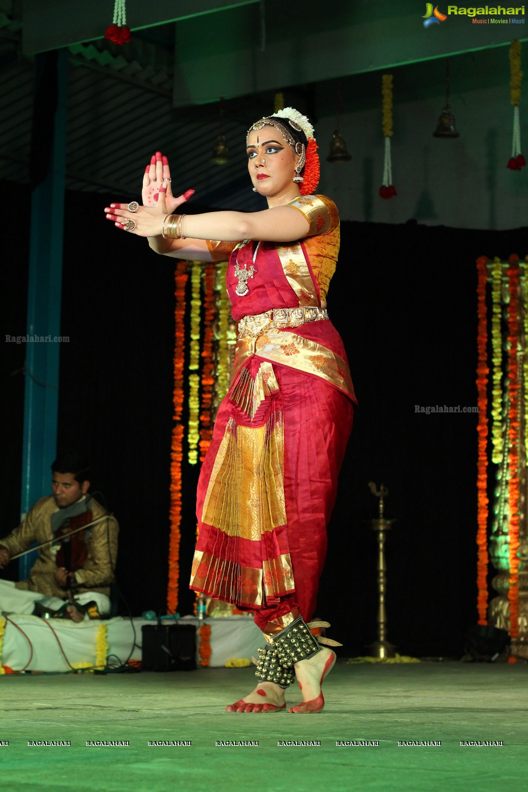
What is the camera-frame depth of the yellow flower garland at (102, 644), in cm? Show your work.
Edge pixels: (102, 624), (101, 670)
True size across the line of sight ≈ 21.2 cm
Size in pixels = √((102 - 101)² + (670 - 624)²) = 46 px
Focal length ≈ 1910 px
Distance = focal length · true size / size in pixels = 1910 · 21.2 / 46 = 880.3 cm
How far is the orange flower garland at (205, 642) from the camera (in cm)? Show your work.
Edge pixels: (205, 623), (204, 667)
True size across the line of sight ≈ 21.3 cm
Size in pixels = √((205 - 204)² + (667 - 623)²) = 44 px
Distance = focal length · true size / size in pixels = 1910 · 21.3 / 44 = 924.6 cm
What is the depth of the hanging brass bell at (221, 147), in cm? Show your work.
Edge pixels: (219, 134), (224, 164)
True size across the line of sight ≈ 18.7 cm
Size in pixels = √((224 - 219)² + (164 - 134)²) = 30 px
Distance = focal length · true size / size in pixels = 1910 · 18.7 / 30 = 1190.6 cm
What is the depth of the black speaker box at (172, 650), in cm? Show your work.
Edge pixels: (142, 647), (196, 647)
True size across the line of sight ≈ 24.6 cm
Size in pixels = 196 - 142 = 54 px
Distance = focal length · true size / size in pixels = 1910 · 24.6 / 54 = 870.1 cm
